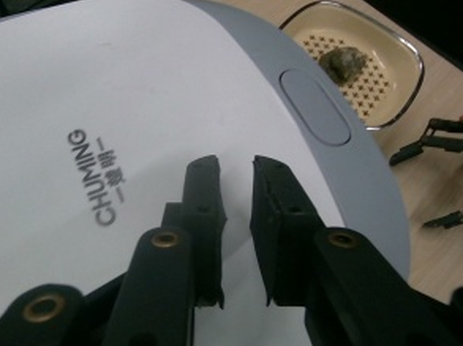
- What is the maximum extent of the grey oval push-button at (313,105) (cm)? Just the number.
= 4.1
